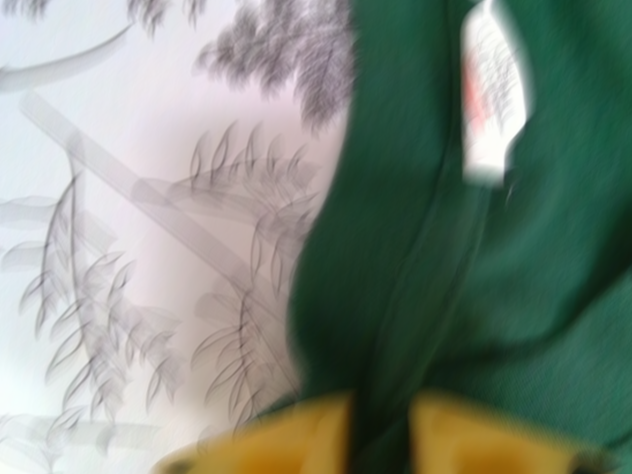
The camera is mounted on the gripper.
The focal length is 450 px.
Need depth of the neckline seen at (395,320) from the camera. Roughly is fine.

3 in

